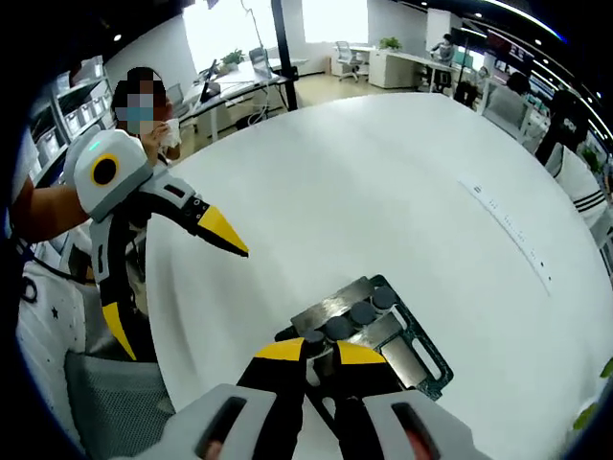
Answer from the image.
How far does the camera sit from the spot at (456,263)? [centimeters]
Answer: Around 22.3 cm.
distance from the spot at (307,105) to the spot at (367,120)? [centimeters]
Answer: Around 234.4 cm.
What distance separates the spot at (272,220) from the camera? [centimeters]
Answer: Around 28.5 cm.
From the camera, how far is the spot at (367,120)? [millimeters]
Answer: Around 440 mm.
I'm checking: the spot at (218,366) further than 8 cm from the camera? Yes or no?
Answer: Yes.
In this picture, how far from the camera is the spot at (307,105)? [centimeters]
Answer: Around 222.8 cm.
